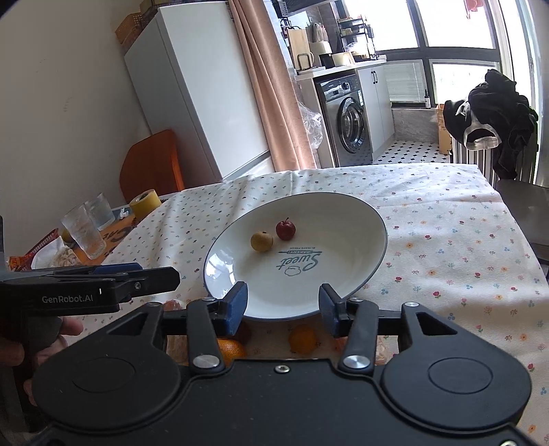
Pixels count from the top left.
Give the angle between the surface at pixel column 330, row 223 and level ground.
Approx. 32 deg.
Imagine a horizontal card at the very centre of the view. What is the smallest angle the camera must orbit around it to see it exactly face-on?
Approx. 59 deg.
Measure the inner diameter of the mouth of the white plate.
Approx. 19.6 centimetres.
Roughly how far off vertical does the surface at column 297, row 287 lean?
Approx. 89 deg.
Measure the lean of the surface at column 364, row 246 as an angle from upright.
Approx. 51 deg.
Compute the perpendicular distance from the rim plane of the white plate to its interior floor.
Approx. 3.3 centimetres.
